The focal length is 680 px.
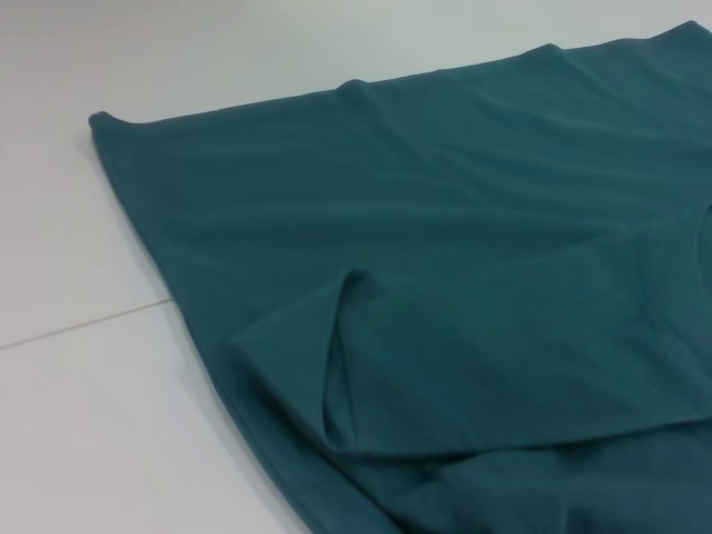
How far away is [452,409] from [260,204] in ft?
0.558

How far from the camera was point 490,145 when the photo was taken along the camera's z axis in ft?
1.415

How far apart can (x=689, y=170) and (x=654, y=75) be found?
158 millimetres

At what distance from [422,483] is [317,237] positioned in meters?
0.152

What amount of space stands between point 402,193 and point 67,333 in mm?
190

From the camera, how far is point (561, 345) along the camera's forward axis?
11.33 inches

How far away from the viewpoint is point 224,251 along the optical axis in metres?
0.336

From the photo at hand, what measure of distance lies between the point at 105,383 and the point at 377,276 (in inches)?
5.07

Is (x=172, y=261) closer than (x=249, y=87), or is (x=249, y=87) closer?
(x=172, y=261)

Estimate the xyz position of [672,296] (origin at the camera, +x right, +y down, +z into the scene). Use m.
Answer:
(0.149, 0.012, 0.315)

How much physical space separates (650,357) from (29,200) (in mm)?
323

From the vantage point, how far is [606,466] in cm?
23.9

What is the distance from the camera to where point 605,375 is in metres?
0.274

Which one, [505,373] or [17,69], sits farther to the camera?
[17,69]

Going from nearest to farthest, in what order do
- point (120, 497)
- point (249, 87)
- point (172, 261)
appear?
point (120, 497) < point (172, 261) < point (249, 87)

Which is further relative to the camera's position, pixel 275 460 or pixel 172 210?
pixel 172 210

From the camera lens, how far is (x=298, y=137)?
43.4 centimetres

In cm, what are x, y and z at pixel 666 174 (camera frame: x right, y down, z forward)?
(18.8, -5.7, 40.5)

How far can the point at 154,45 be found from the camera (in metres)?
0.579

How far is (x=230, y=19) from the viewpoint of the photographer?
0.639m

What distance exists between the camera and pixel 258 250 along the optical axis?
33.8cm

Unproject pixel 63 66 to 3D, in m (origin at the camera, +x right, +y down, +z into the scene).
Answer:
(-0.223, -0.161, 0.536)

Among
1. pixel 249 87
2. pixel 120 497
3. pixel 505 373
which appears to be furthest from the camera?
pixel 249 87
